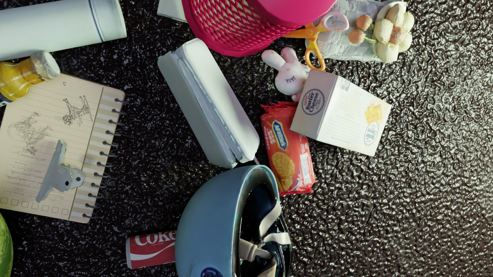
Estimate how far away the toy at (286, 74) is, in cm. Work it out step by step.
Opposite edges: (262, 52), (300, 96)
True size ≈ 9.9 cm
Size in pixels = √((300 - 262)² + (96 - 52)²) = 58 px
Focal length ≈ 350 px
Distance from the camera = focal length · true size / size in pixels = 350 · 9.9 / 58 = 59.7 cm
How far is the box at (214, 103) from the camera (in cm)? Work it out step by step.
Opposite edges: (180, 45), (243, 162)
True size ≈ 21.4 cm
Size in pixels = √((243 - 180)² + (162 - 45)²) = 133 px
Distance from the camera = focal length · true size / size in pixels = 350 · 21.4 / 133 = 56.3 cm
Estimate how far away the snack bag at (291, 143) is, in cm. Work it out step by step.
Opposite edges: (279, 101), (297, 193)
True size ≈ 16.8 cm
Size in pixels = √((297 - 279)² + (193 - 101)²) = 94 px
Distance from the camera = focal length · true size / size in pixels = 350 · 16.8 / 94 = 62.6 cm
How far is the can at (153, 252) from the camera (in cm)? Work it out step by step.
Opposite edges: (126, 254), (174, 247)
True size ≈ 8.3 cm
Size in pixels = √((174 - 126)² + (254 - 247)²) = 49 px
Distance from the camera = focal length · true size / size in pixels = 350 · 8.3 / 49 = 59.3 cm
